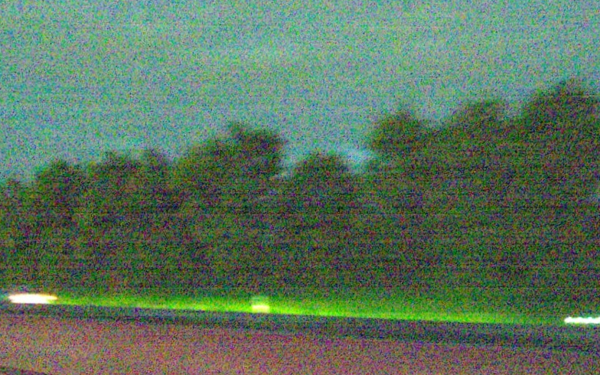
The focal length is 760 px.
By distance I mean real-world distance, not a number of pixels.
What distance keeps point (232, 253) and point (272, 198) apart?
4078 millimetres

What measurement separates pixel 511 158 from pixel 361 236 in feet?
29.5

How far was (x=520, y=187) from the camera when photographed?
34.2m

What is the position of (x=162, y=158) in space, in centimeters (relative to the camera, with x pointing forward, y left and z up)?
(5507, 955, 195)

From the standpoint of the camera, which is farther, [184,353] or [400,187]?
[400,187]

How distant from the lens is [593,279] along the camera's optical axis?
30179 mm

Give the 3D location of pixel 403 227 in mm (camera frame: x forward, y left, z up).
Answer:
(37213, -5119, -1899)

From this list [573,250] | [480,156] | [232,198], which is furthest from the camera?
[232,198]

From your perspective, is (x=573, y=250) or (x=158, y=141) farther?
(x=158, y=141)

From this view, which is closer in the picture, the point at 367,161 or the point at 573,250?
the point at 573,250

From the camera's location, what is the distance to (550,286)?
31.4m

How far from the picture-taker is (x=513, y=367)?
5.79 meters

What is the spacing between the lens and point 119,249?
5636 centimetres

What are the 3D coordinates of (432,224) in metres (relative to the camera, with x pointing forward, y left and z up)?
(35.41, -6.24, -1.68)

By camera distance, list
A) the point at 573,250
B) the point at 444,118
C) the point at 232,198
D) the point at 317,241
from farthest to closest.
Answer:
the point at 232,198 > the point at 317,241 > the point at 444,118 > the point at 573,250

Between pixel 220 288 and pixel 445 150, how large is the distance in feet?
62.5

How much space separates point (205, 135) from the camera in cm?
4878

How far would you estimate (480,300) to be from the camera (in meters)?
32.8

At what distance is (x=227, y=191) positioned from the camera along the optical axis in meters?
46.9

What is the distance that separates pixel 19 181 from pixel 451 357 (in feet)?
246

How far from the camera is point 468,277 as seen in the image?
3438cm

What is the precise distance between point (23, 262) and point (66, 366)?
60677mm

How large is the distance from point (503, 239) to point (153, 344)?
25980mm
